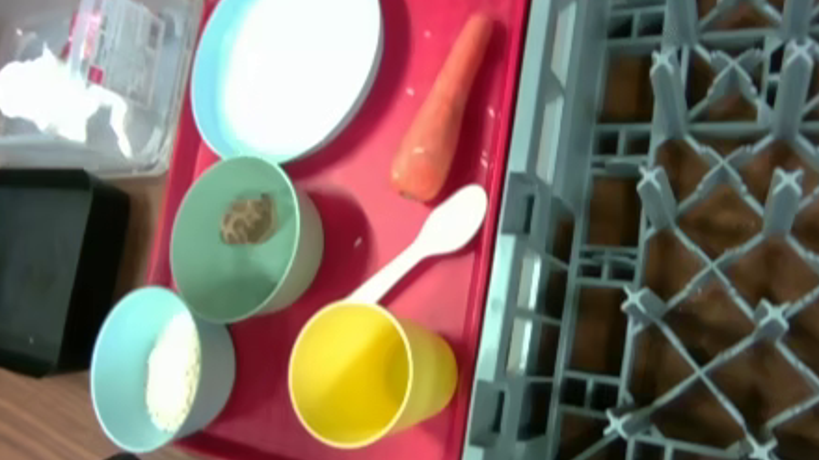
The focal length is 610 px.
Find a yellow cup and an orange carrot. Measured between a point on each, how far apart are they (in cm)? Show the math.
Yellow cup: at (373, 365), depth ≈ 36.9 cm
Orange carrot: at (423, 161), depth ≈ 37.6 cm
Difference in the image plane ≈ 13.0 cm
Depth difference = 37.6 − 36.9 = 0.7 cm
Straight-line distance = √(difference in the image plane² + depth difference²) = √(13.0² + 0.7²) = 13.0 cm
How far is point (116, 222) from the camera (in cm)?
53.4
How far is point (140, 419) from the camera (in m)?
0.46
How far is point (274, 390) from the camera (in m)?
0.44
